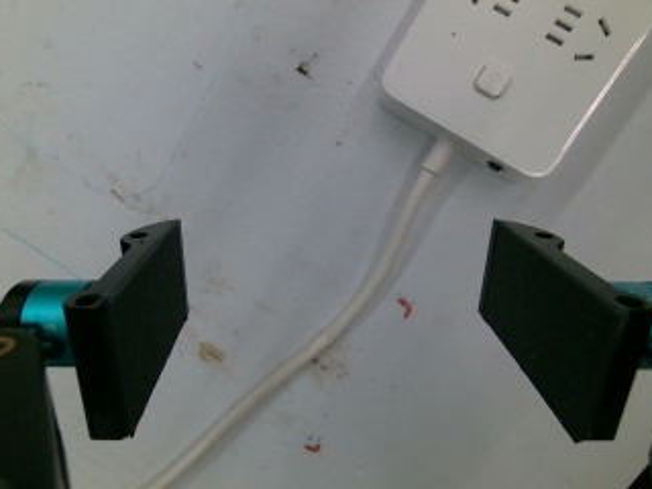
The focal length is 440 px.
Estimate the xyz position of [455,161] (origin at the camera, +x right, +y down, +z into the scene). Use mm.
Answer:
(65, -42, 229)

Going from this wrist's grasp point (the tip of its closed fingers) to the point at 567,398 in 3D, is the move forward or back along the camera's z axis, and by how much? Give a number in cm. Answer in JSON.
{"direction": "back", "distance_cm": 2.7}

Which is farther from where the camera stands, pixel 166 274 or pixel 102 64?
pixel 102 64

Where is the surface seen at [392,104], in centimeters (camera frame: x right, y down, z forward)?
(3.1, -6.6, 21.3)

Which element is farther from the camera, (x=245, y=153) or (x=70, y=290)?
(x=245, y=153)

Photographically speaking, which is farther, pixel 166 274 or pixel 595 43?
pixel 595 43

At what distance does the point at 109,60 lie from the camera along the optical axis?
24.0cm

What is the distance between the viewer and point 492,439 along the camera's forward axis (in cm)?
24.2

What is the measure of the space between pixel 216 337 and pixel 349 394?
0.266 feet

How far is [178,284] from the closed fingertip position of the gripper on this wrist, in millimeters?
43

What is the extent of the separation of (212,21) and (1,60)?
13.1 centimetres

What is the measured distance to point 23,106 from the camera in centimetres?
24.7

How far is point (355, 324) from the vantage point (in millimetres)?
242

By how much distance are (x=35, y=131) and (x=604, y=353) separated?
0.948 feet

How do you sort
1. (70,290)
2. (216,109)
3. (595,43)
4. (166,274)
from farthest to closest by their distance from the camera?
1. (216,109)
2. (595,43)
3. (166,274)
4. (70,290)

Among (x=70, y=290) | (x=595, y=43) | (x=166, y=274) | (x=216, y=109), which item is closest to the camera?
(x=70, y=290)

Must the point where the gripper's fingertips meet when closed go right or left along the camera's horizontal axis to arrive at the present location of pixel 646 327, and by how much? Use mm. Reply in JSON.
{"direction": "right", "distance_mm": 49}

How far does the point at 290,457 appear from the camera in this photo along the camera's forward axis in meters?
0.25

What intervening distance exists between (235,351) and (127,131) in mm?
139

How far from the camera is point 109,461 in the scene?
26.4 cm

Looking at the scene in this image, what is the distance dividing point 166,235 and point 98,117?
0.597 feet

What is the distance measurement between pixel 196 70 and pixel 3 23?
0.401 feet

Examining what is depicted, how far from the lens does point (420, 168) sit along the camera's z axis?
0.23m

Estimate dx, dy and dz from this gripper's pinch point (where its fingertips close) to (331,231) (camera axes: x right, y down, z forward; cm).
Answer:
(0.0, -0.9, 12.6)

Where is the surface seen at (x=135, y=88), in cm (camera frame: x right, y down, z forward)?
(-10.7, -8.7, 24.0)

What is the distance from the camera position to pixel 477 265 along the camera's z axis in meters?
0.23

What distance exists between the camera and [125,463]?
26.4cm
